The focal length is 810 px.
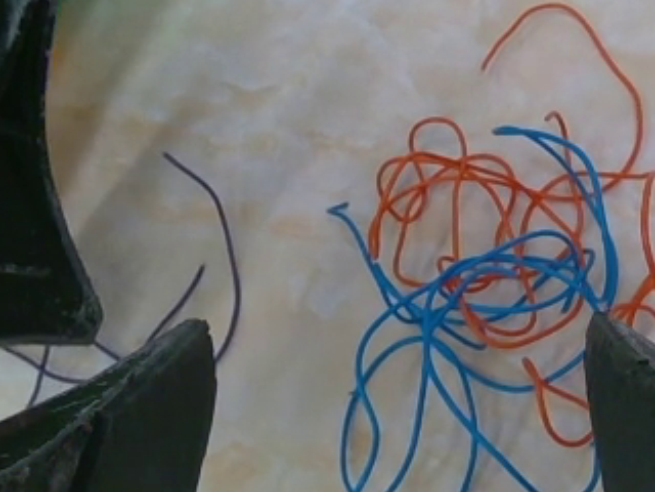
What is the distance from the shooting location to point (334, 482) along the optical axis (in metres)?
0.27

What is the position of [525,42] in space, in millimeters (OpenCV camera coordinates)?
(81, -83, 320)

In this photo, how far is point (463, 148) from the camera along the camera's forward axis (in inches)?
11.00

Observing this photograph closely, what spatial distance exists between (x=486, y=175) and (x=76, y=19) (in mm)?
213

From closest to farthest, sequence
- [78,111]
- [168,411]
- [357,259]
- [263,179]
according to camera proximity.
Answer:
[168,411], [357,259], [263,179], [78,111]

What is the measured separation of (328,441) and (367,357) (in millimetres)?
31

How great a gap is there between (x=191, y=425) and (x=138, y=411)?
2.7 cm

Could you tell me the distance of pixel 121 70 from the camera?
0.37 m

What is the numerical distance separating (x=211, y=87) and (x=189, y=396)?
0.24 m

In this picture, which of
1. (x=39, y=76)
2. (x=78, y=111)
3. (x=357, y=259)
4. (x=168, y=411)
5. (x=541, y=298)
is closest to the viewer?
(x=168, y=411)

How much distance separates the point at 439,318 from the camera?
0.28m

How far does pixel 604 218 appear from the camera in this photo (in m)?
0.28

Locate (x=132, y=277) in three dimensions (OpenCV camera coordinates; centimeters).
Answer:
(-7.5, 1.2, 32.3)

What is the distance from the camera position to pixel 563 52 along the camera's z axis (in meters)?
0.31

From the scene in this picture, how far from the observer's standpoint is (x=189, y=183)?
1.096 ft

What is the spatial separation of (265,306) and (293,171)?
0.06 metres

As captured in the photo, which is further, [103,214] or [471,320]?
[103,214]

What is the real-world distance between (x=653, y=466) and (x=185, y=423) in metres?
0.07

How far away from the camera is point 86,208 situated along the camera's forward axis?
0.34m

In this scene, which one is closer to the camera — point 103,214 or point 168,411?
point 168,411

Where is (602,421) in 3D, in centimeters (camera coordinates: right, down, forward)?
(4.7, 3.0, 13.4)

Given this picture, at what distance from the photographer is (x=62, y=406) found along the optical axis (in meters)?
0.10
